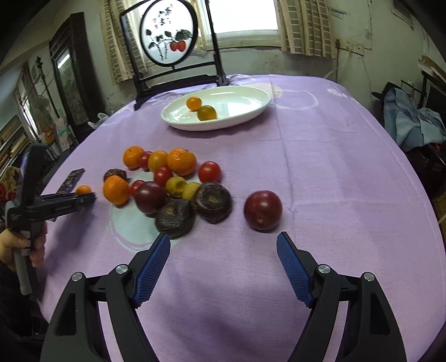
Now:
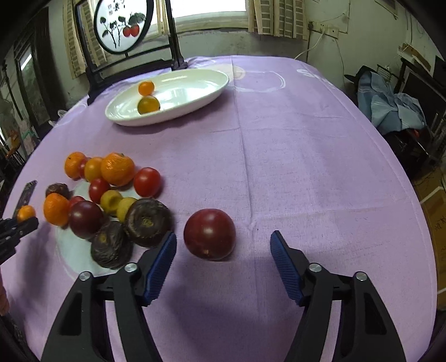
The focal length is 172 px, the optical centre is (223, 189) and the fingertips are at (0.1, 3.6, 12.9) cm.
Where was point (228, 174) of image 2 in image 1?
[274, 172]
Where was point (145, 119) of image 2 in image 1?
[201, 126]
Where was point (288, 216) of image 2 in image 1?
[320, 203]
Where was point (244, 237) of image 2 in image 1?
[287, 216]
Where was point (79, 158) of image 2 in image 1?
[140, 151]
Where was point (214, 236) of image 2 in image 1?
[268, 208]
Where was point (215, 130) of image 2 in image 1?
[261, 139]
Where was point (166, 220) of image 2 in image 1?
[227, 200]
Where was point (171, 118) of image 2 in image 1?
[224, 127]
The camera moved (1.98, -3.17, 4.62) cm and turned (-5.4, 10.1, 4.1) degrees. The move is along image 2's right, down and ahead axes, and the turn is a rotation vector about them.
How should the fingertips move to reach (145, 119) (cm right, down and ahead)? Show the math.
Match in image 1: (201, 126)
Lens distortion: too large to triangulate
Depth ≈ 21.3 cm
Right of the camera ≈ -11.2 cm
Down from the camera ≈ -10.0 cm
From the fingertips = (right, down, depth) − fingertips = (-11.2, -10.0, 21.3) − (0.1, 3.6, 12.9) = (-11.3, -13.6, 8.4) cm
Is that point where the fingertips would close? no
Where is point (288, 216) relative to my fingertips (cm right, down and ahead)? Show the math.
Match in image 1: (320, 203)
Lens distortion: significant, but it mostly cancels in the depth
Without the rotation = (320, 203) rotated by (5.4, -10.1, -4.1) degrees = (283, 181)
Shift in y = 181 − 216 = -35 px
Pixels from centre = 181 − 189 = -8 px
Depth = (focal length × move down − pixels from centre × move ahead) ÷ shift = (172 × (-3.17) − (-8) × 4.62) ÷ (-35) = (-545.24 − (-36.96)) ÷ (-35) = -508.28 ÷ (-35) = 14.5 cm
Right of the camera ≈ 5.8 cm
Down from the camera ≈ 2.4 cm
From the fingertips = (right, down, depth) − fingertips = (5.8, 2.4, 14.5) − (0.1, 3.6, 12.9) = (5.7, -1.2, 1.6) cm
Is that point where the fingertips would close? no
